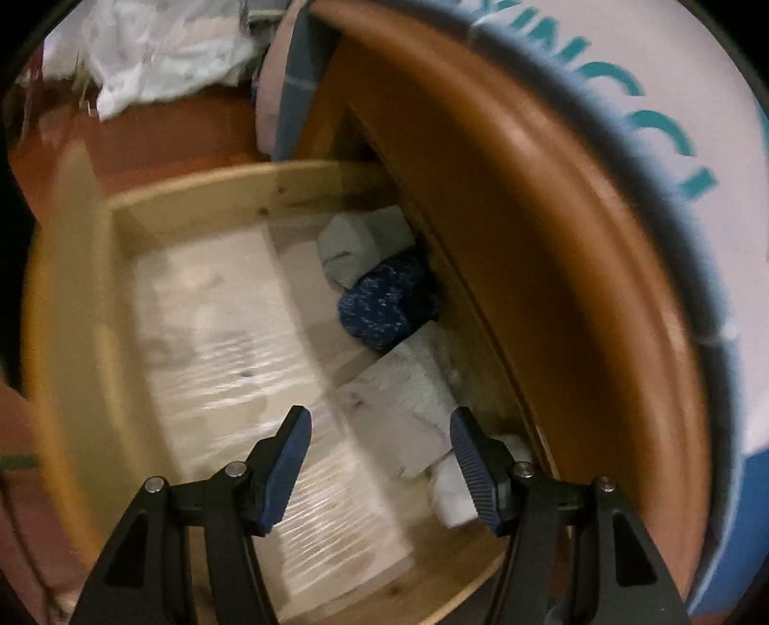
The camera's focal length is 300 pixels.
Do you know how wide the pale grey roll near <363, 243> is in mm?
Somewhere near 87 mm.

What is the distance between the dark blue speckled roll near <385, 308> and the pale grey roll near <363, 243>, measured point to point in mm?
roughly 59 mm

